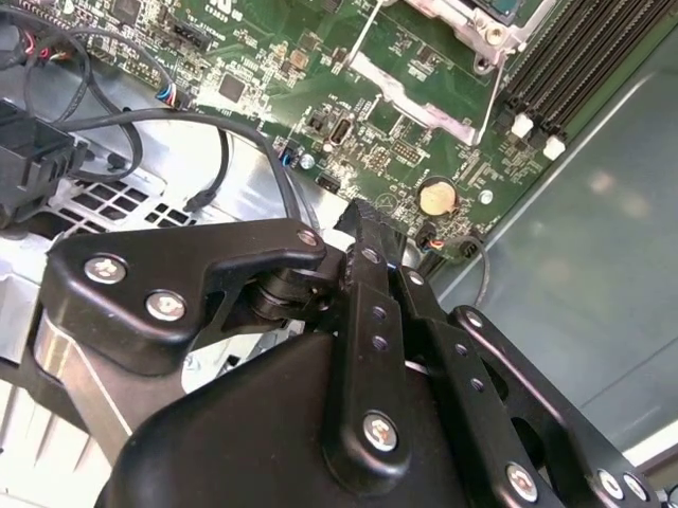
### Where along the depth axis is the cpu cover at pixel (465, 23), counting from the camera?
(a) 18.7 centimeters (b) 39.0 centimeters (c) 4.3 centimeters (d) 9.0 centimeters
(a) 18.7 centimeters

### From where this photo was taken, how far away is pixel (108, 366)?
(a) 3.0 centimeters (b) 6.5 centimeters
(b) 6.5 centimeters

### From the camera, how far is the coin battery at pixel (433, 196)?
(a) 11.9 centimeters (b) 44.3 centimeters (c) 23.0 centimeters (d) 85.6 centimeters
(c) 23.0 centimeters

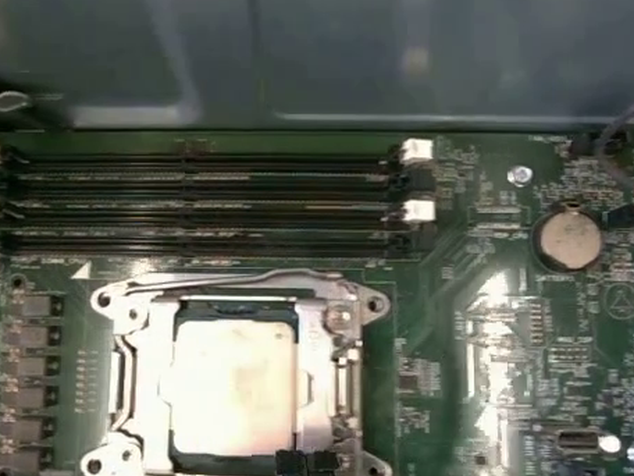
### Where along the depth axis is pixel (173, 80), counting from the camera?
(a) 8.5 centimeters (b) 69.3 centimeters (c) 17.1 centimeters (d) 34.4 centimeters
(c) 17.1 centimeters

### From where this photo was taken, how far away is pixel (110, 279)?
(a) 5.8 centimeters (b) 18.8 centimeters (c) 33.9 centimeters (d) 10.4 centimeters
(b) 18.8 centimeters

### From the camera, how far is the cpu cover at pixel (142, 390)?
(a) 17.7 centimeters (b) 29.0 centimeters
(a) 17.7 centimeters

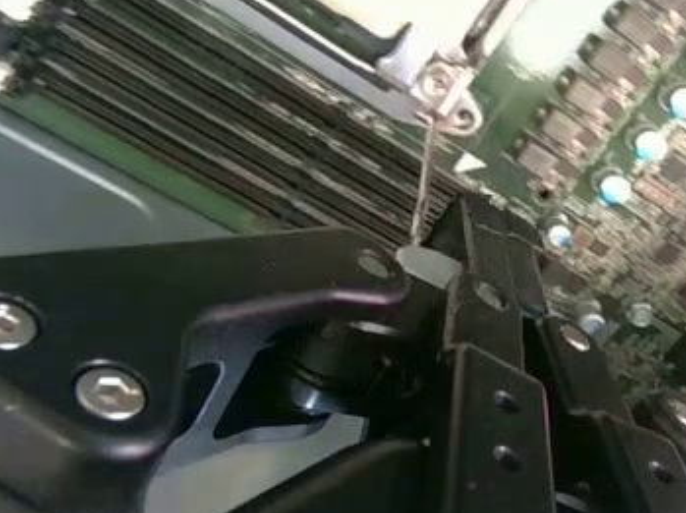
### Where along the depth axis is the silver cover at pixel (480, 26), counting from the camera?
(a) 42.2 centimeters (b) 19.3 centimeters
(b) 19.3 centimeters

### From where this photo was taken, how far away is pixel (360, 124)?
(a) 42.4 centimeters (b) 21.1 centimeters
(b) 21.1 centimeters

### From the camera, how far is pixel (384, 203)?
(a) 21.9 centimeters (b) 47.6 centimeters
(a) 21.9 centimeters

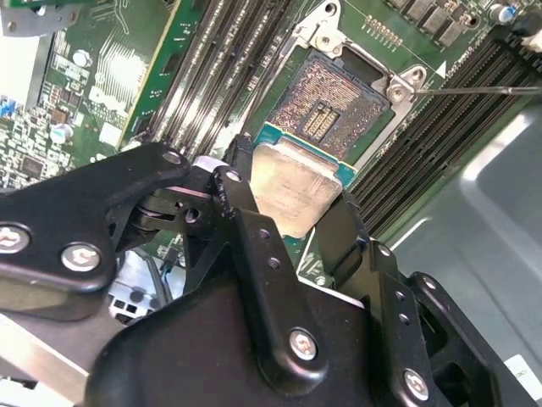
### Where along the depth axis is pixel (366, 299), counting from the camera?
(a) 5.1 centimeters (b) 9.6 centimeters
(b) 9.6 centimeters

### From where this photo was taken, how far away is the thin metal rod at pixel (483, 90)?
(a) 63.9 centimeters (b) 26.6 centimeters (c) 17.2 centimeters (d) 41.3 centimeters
(c) 17.2 centimeters

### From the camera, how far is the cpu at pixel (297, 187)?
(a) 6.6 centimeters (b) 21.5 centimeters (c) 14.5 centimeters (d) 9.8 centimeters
(c) 14.5 centimeters

